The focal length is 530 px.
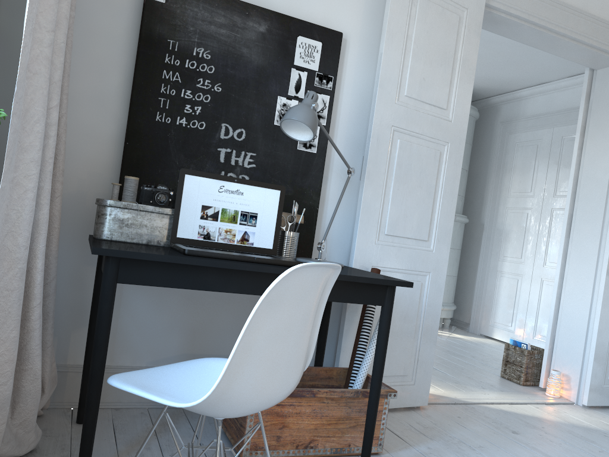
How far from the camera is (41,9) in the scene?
1.46 m

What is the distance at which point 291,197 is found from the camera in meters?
2.59

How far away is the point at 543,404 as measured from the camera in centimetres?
342

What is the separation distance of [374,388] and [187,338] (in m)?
0.94

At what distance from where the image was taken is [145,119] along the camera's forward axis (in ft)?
7.53

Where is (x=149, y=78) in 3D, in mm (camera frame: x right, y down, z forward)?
(-674, -692, 2293)

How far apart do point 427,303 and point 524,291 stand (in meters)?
3.12

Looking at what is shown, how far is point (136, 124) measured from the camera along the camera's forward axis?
228 centimetres

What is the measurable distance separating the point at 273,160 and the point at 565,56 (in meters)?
2.34

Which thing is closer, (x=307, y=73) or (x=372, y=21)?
(x=307, y=73)

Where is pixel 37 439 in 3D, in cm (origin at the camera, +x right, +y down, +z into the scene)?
(-89, 67, 176)

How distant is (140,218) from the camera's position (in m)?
2.01

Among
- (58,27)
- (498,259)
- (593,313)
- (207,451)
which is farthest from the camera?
(498,259)

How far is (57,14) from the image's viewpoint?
5.09 ft

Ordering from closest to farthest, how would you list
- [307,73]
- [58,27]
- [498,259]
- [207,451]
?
[58,27] < [207,451] < [307,73] < [498,259]

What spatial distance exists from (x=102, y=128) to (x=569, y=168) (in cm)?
458

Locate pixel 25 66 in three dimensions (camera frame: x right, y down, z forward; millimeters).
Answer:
(-727, -448, 1376)

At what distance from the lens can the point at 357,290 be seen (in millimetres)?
2001

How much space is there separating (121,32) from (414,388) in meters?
2.31

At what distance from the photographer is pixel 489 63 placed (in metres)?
5.26

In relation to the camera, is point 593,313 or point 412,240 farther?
point 593,313

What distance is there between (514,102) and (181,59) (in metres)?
4.85

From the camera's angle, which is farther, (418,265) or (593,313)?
(593,313)
